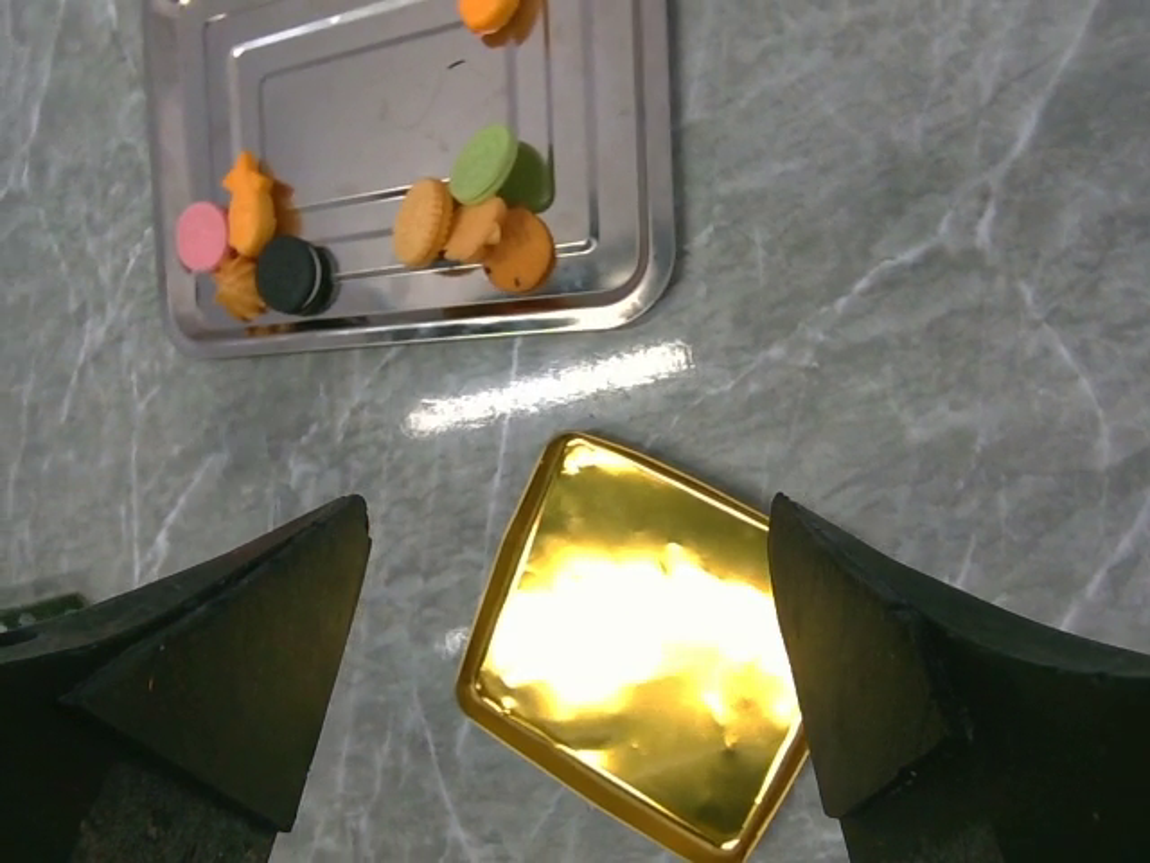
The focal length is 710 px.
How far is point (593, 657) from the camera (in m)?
0.376
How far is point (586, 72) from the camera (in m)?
0.359
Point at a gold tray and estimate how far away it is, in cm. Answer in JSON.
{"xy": [624, 664], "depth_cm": 37.0}
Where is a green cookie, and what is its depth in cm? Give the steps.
Position in the image: (486, 162)
Endpoints: (458, 201), (509, 130)
Span in the image = sqrt((509 - 458)**2 + (201 - 130)**2) = 87 px
Actual span ~ 4.4 cm
Distance = focal length * actual span / span in the image = 710 * 4.4 / 87 = 35.9 cm
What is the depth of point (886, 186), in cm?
31.2
